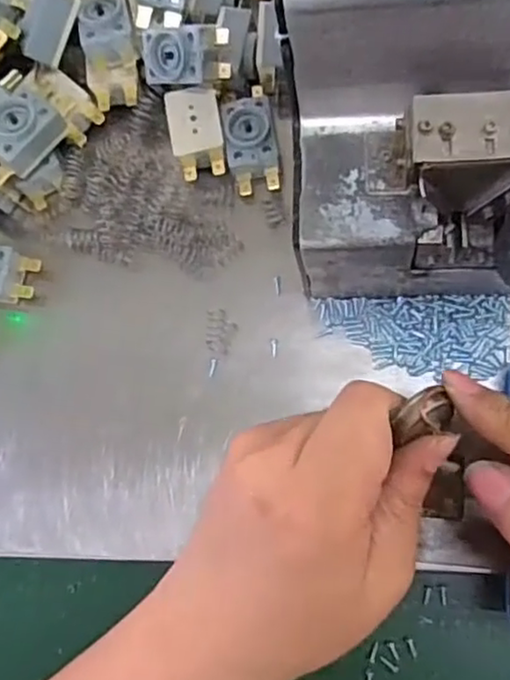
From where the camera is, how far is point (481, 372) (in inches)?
11.92

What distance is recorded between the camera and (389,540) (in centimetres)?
21.5

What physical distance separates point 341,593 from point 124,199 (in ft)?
0.744

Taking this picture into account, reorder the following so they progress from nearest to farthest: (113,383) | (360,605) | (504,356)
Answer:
(360,605) < (504,356) < (113,383)

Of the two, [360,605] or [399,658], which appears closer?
[360,605]

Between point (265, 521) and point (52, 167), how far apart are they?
0.240 m

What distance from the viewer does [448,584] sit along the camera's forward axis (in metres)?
0.308

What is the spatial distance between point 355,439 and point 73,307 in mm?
201

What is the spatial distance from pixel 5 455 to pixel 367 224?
220mm

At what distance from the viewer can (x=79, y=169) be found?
346 mm

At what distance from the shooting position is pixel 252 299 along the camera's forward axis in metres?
0.329

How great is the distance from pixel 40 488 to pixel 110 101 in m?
0.206

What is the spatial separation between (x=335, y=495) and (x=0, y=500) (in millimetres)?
208

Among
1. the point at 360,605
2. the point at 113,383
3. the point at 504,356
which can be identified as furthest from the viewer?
the point at 113,383

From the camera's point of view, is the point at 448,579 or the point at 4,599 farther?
the point at 4,599

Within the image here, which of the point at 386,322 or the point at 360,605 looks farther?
the point at 386,322

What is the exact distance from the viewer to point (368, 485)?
7.85 inches

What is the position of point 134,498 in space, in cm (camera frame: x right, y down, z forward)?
(-5.9, 7.8, 31.9)

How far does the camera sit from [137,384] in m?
0.328

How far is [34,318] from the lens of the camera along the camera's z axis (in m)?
0.352

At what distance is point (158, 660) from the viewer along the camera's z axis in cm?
23.3

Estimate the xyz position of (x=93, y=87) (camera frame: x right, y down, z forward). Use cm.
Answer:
(-8.5, -13.4, 34.7)

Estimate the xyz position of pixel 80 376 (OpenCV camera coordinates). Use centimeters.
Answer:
(-9.0, 1.9, 33.6)
